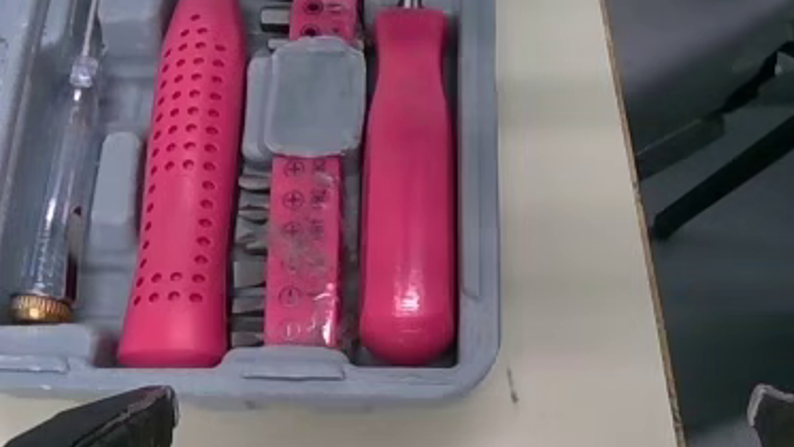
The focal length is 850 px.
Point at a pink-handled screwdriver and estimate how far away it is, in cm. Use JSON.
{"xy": [182, 292], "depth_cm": 18.0}
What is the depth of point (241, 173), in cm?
20.0
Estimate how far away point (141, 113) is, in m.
0.207
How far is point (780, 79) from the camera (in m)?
0.360
